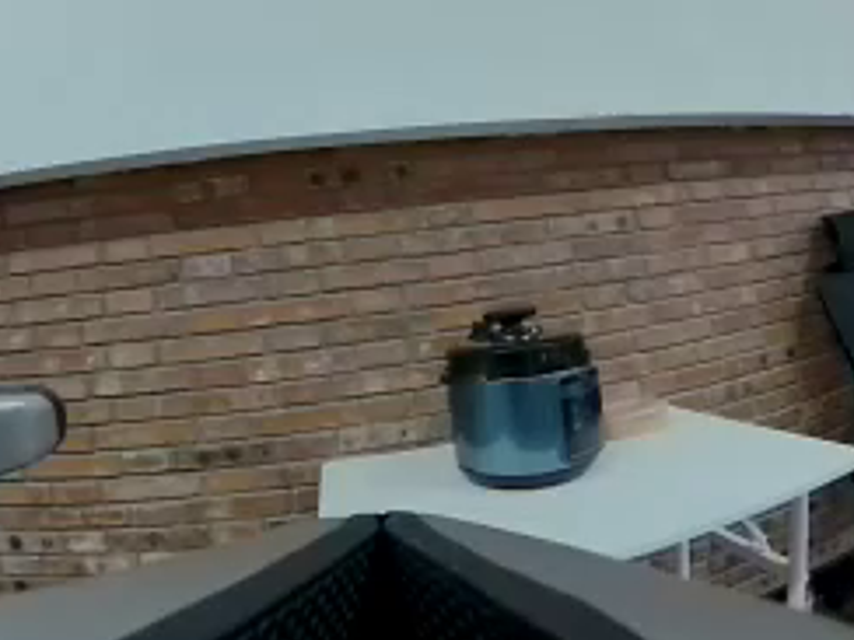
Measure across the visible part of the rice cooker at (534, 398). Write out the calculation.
Real size ~ 23.9 cm
Opposite edges: (449, 398), (600, 398)
Size in pixels = 600 - 449 = 151 px
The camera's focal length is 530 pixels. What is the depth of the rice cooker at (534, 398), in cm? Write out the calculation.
Depth = focal length * real size / size in pixels = 530 * 23.9 / 151 = 83.9 cm
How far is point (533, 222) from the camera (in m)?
1.213
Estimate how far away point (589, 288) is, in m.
1.208
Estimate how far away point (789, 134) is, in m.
1.324
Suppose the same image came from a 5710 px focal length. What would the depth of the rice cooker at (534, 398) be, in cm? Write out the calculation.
Depth = focal length * real size / size in pixels = 5710 * 23.9 / 151 = 903.8 cm
